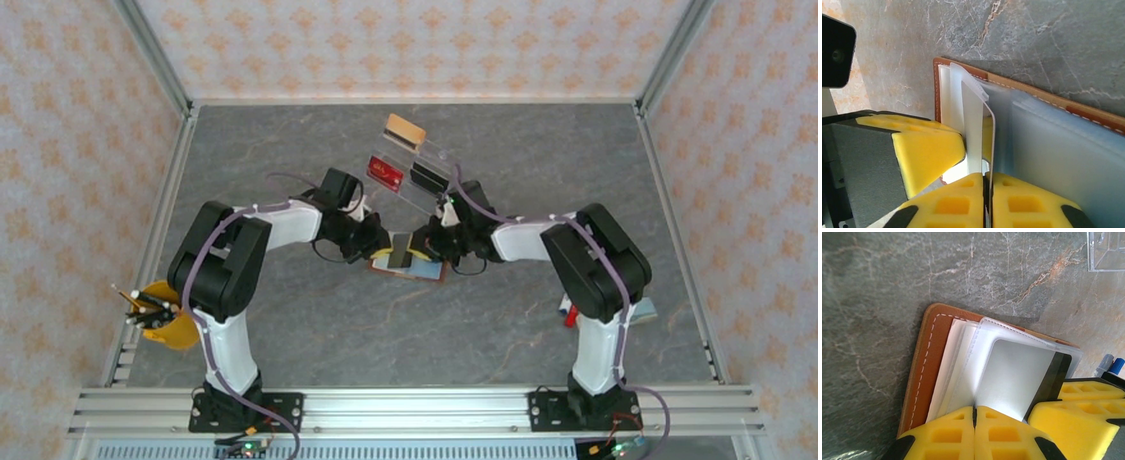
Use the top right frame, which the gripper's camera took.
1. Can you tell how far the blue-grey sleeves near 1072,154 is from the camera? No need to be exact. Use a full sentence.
The scene depth at the blue-grey sleeves near 1072,154 is 67 mm.
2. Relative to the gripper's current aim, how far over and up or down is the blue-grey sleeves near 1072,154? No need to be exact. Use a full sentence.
The sideways and vertical offset from the gripper's axis to the blue-grey sleeves near 1072,154 is 26 mm right and 29 mm up.
